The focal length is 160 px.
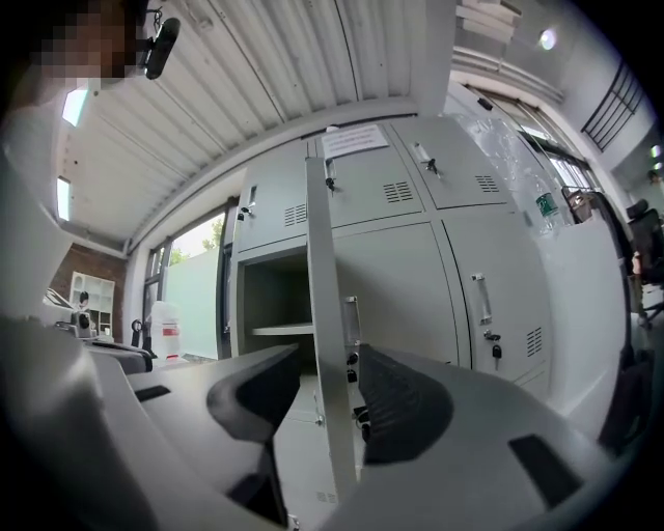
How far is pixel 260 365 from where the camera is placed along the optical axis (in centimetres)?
6.1

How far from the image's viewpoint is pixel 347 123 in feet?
3.669

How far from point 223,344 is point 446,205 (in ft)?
5.688

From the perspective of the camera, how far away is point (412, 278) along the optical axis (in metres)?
0.311

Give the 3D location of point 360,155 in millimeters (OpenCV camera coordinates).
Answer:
(91, -355, 432)

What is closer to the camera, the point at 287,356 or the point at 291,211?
the point at 287,356

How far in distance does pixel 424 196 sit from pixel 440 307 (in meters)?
0.273

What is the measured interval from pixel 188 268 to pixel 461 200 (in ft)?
8.428

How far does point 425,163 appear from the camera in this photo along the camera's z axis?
14.54 inches

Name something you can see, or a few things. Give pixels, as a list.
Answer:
- open locker door (324,302)

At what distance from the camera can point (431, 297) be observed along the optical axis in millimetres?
292

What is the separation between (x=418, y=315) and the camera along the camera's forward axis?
289 millimetres

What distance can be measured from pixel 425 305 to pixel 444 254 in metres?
0.121

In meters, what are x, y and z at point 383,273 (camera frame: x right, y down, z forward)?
(0.112, 0.015, 0.330)

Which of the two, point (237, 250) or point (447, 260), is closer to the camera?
point (447, 260)

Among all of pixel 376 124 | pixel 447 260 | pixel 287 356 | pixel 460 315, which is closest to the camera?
pixel 287 356

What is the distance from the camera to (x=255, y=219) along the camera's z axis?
470mm

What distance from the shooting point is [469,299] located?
26.7 cm
